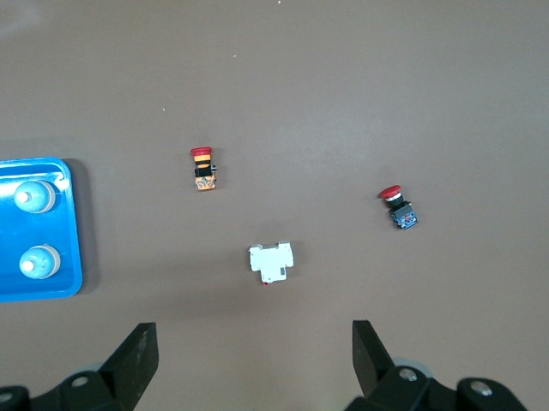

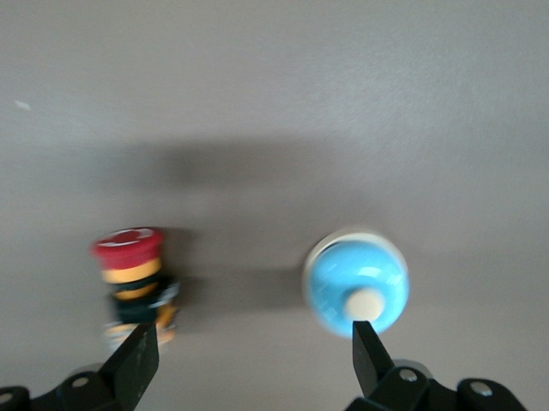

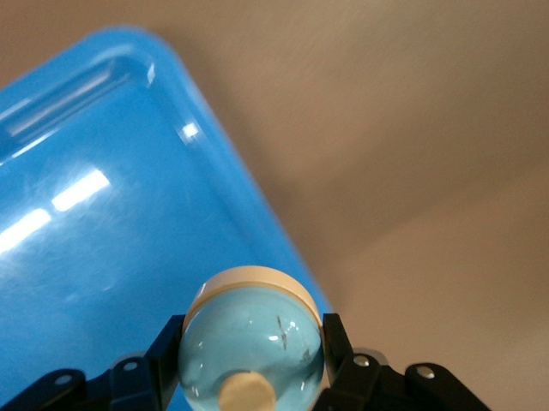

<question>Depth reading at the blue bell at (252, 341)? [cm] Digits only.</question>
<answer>11.8</answer>
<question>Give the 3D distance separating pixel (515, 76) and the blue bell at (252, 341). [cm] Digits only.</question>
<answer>26.7</answer>
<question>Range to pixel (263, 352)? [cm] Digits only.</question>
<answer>11.7</answer>
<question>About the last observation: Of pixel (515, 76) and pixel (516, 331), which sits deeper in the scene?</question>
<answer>pixel (516, 331)</answer>
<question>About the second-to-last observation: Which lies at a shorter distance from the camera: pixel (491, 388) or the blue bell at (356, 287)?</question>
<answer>pixel (491, 388)</answer>
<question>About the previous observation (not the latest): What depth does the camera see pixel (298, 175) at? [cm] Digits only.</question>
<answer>20.6</answer>
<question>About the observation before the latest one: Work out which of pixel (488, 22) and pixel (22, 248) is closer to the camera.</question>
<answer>pixel (488, 22)</answer>
